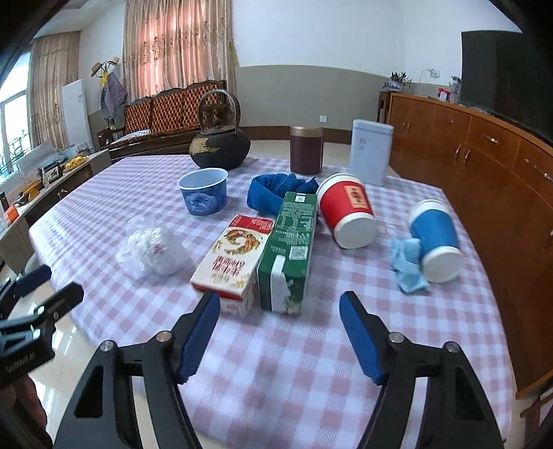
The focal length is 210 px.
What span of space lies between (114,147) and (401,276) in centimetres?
295.6

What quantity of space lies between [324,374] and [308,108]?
8.624 feet

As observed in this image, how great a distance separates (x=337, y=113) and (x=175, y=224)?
8.265 feet

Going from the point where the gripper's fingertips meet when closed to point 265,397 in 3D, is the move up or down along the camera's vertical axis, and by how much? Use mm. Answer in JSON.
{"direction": "down", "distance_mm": 80}

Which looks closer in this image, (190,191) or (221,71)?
(190,191)

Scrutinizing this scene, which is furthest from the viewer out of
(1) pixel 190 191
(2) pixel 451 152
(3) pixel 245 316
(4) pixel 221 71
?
(4) pixel 221 71

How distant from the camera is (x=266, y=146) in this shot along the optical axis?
222.0 cm

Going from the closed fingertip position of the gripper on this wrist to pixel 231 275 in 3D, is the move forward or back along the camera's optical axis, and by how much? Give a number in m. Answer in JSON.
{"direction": "forward", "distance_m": 0.046}

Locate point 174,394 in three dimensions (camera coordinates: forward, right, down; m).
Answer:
(0.046, -0.032, 0.048)

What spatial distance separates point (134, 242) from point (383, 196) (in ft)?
1.316

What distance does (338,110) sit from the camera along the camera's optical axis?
83.88 inches

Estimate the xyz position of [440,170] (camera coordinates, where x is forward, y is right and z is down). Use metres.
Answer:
(1.037, 1.054, -0.446)

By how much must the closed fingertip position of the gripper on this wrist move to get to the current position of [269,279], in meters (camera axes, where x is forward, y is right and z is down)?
(0.029, -0.008, -0.005)

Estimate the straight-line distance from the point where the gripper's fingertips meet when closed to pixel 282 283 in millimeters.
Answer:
27

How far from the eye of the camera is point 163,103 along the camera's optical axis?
1992 mm

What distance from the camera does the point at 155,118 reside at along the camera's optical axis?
2.074 metres

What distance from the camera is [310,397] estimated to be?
122 millimetres

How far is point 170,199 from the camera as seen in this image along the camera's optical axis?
0.368 meters

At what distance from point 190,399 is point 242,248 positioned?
147mm

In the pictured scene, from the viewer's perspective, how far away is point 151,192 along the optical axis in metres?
0.399

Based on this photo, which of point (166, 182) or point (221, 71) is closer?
point (166, 182)

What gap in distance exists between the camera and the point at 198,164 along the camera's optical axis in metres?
0.443

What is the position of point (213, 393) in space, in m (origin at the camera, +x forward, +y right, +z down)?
(0.124, -0.049, 0.117)

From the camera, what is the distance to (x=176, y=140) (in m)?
1.799

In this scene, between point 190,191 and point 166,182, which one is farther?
point 166,182

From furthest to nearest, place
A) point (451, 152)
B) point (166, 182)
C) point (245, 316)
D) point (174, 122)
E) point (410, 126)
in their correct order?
point (174, 122), point (410, 126), point (451, 152), point (166, 182), point (245, 316)

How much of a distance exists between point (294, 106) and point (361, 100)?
81.8 centimetres
